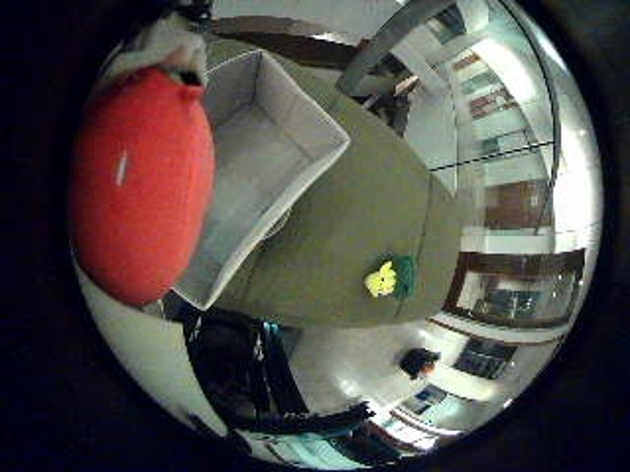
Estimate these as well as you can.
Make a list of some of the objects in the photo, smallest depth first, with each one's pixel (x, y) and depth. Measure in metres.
- gray fabric storage box: [272, 142]; 0.312 m
- yellow and green toy: [398, 276]; 0.374 m

